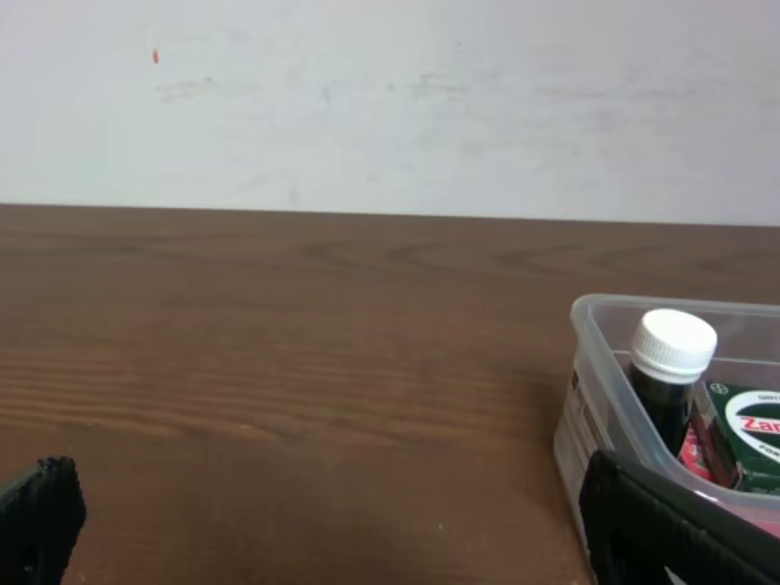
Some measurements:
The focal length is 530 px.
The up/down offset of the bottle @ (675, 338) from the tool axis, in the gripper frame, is 4 cm down.
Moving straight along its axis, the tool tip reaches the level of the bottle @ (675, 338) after 12 cm.
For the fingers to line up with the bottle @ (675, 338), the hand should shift 15 cm to the right.
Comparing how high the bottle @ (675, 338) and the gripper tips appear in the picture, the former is higher.
